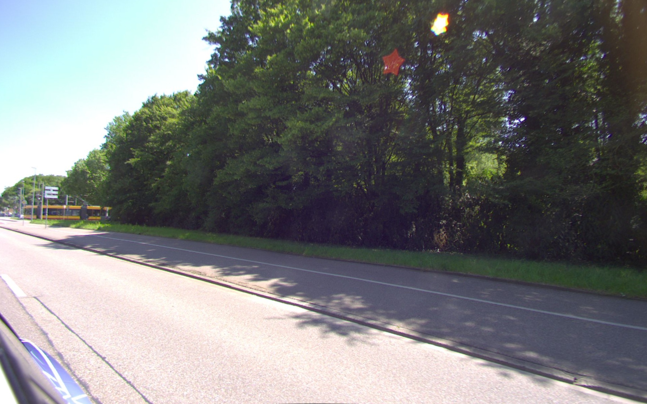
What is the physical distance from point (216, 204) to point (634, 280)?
2324cm

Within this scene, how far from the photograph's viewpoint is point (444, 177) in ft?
41.0

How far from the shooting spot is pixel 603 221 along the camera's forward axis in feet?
38.3

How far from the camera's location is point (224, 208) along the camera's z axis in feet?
83.5

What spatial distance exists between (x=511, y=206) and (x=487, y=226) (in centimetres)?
268

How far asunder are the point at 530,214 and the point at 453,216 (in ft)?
13.5

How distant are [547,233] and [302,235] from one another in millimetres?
12799

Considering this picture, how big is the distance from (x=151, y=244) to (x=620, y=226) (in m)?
19.3

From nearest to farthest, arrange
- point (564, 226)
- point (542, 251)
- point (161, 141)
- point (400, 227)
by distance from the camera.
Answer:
point (564, 226) < point (542, 251) < point (400, 227) < point (161, 141)

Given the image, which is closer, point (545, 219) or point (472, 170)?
point (545, 219)

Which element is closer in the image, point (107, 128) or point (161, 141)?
point (161, 141)

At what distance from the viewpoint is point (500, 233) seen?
14160 mm

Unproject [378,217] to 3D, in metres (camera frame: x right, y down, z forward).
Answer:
(3.22, 0.87, 18.05)

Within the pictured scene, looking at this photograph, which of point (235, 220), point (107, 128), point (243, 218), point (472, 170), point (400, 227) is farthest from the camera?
point (107, 128)

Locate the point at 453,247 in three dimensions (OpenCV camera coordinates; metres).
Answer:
(5.87, 1.99, 14.59)

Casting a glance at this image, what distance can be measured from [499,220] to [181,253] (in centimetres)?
1262

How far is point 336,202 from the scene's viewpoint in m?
20.6

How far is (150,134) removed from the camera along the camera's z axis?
4329 cm

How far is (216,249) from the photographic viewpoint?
13.6 metres

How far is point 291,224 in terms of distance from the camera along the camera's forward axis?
68.8 ft

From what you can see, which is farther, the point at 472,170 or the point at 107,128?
the point at 107,128

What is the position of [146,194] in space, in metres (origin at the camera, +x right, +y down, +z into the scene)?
(-20.90, -0.75, 40.77)

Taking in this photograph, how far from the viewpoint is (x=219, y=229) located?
2634cm
